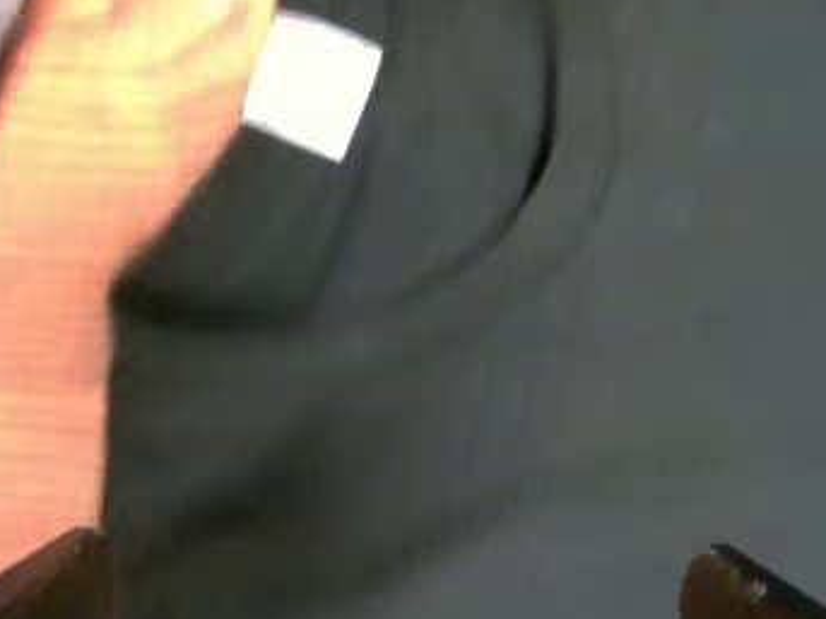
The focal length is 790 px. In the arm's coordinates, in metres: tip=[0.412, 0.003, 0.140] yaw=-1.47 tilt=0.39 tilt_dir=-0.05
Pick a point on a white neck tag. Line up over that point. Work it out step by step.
White neck tag: at (314, 87)
Where the gripper would land: (374, 371)
Offset right in the picture ≈ -0.018 m
Offset up in the picture ≈ 0.085 m
Picture right, in the arm's axes = (cos(yaw), sin(yaw)) = (cos(-1.47), sin(-1.47)) = (0.101, -0.995)
Picture up, in the arm's axes = (-sin(yaw), cos(yaw)) = (0.995, 0.101)
Move = offset right * picture right + offset up * picture up = -0.018 * (0.101, -0.995) + 0.085 * (0.995, 0.101) = (0.083, 0.026) m
Goal = tip + move = (0.412, 0.003) + (0.083, 0.026) = (0.495, 0.029) m
Length of the move = sqrt(0.083^2 + 0.026^2) = 0.087 m
Lined up before moving (within 0.02 m)? 0.087 >= 0.02, so no
